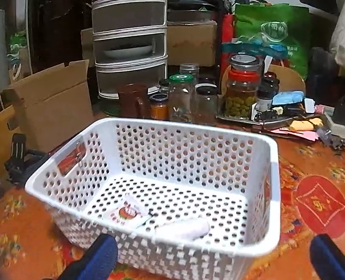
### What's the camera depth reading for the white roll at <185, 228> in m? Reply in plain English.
The distance from the camera to the white roll at <185, 228> is 0.291 m.

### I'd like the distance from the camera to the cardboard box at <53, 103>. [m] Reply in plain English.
From where the picture was taken, the cardboard box at <53, 103> is about 0.535 m away.

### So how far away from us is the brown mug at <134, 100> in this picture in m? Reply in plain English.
From the lens, the brown mug at <134, 100> is about 0.592 m away.

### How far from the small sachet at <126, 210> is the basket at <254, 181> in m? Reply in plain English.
The distance from the basket at <254, 181> to the small sachet at <126, 210> is 0.212 m.

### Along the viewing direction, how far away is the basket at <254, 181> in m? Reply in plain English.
The camera is separated from the basket at <254, 181> by 0.341 m.

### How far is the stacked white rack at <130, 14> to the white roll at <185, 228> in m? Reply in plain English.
The stacked white rack at <130, 14> and the white roll at <185, 228> sit about 0.574 m from each other.

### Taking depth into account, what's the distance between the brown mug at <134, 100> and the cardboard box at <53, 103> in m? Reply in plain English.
The distance of the brown mug at <134, 100> from the cardboard box at <53, 103> is about 0.218 m.

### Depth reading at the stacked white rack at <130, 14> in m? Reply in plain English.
In camera coordinates, the stacked white rack at <130, 14> has a depth of 0.574 m.

